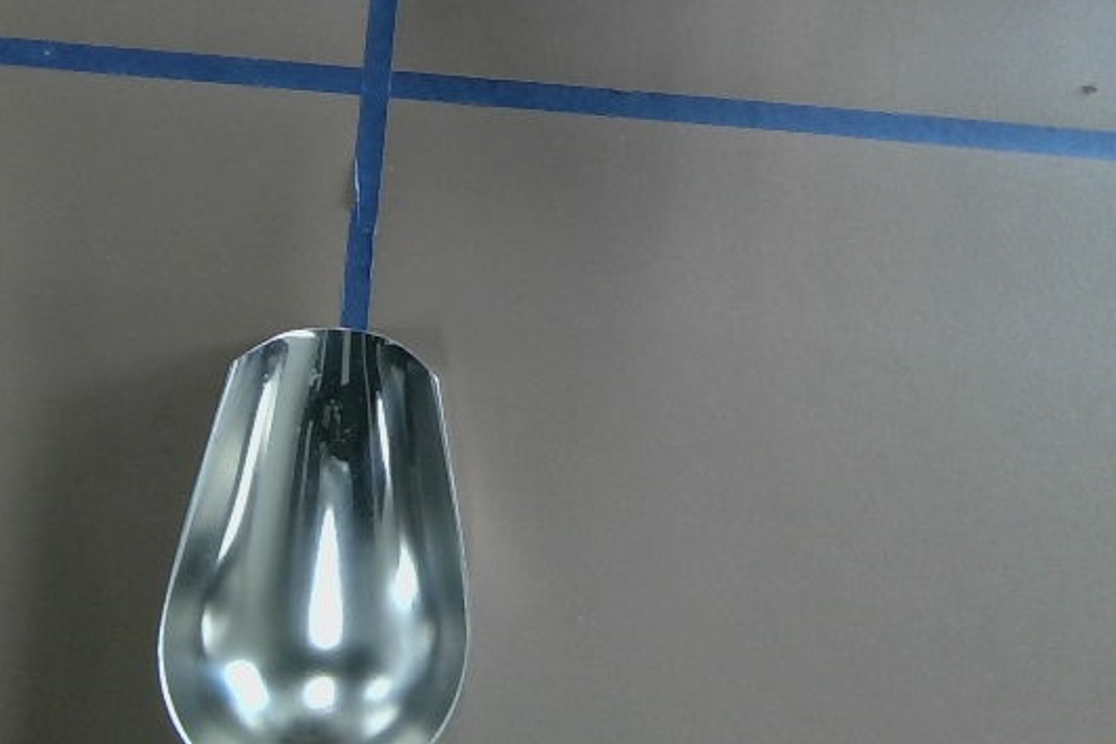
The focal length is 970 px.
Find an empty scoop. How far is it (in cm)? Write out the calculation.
Location: (314, 587)
Edge pixels: (177, 552), (463, 552)
Apparent size = 463 − 177 = 286 px
True size ≈ 9.3 cm
Depth = focal length × true size ÷ apparent size = 970 × 9.3 ÷ 286 = 31.5 cm
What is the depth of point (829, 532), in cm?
35.1
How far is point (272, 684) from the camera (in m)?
0.32
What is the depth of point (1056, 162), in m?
0.35
